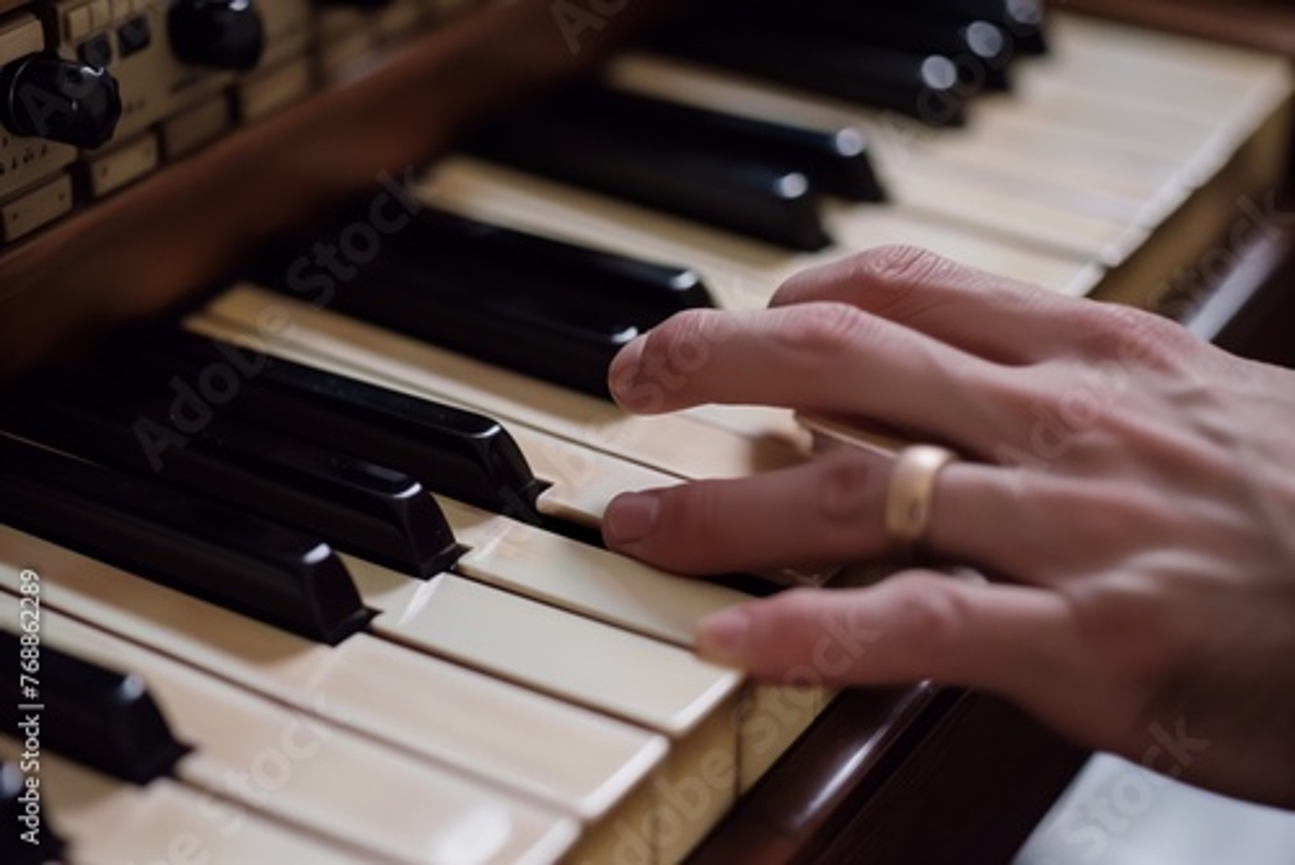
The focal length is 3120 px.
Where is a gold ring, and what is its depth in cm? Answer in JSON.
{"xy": [912, 495], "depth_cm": 51.7}
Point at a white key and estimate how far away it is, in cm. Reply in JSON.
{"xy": [718, 247], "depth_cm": 65.7}
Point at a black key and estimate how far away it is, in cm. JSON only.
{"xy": [332, 418], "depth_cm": 56.1}
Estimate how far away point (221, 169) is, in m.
0.613
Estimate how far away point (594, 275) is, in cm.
62.0
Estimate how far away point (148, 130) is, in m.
0.594
